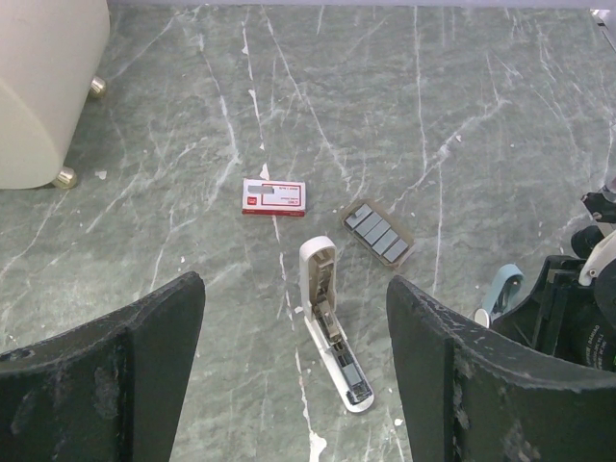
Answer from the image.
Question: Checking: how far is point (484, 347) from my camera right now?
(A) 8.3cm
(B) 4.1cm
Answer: (A) 8.3cm

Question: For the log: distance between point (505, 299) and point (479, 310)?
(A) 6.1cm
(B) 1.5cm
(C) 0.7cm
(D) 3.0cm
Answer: (D) 3.0cm

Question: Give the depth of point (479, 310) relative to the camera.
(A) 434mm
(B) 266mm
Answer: (A) 434mm

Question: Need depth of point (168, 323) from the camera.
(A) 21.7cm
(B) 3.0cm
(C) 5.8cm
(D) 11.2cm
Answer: (D) 11.2cm

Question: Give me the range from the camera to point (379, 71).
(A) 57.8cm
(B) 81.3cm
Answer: (A) 57.8cm

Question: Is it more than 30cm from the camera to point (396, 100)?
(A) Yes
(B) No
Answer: (A) Yes

